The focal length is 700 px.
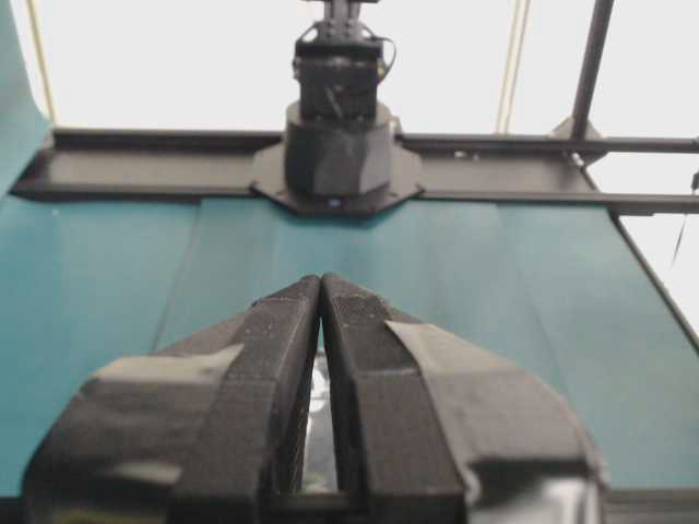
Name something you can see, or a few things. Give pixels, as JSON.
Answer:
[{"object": "bag", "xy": [317, 420]}]

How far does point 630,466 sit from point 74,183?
0.637 m

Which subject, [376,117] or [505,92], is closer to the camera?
[376,117]

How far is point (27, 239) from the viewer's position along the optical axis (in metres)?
0.692

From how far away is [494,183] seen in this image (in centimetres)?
82.3

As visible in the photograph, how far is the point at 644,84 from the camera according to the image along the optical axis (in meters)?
1.051

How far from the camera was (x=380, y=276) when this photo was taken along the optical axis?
0.639 meters

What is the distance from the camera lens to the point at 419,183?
0.797m

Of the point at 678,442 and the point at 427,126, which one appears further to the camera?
the point at 427,126

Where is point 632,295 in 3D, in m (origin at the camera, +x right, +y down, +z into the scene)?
(0.266, 0.034, 0.623)

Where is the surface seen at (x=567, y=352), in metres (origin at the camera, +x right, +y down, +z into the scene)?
(0.183, 0.074, 0.549)

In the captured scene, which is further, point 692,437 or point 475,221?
point 475,221

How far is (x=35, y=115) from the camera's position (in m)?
0.892

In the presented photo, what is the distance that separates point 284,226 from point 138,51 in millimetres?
513

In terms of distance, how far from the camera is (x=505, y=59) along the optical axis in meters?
1.058

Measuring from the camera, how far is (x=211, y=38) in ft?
3.454

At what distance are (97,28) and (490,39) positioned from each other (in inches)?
23.45

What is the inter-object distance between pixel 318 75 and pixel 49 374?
394 millimetres
